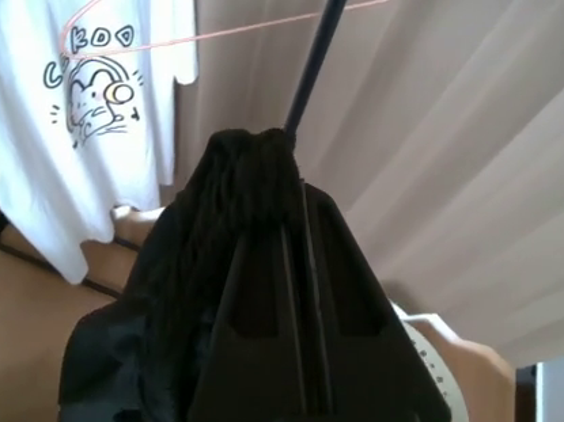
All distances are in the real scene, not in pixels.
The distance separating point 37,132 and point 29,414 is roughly 827 millimeters.
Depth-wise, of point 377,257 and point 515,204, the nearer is point 515,204.
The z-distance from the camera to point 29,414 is 1102 millimeters.
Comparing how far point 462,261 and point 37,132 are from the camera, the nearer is point 37,132.
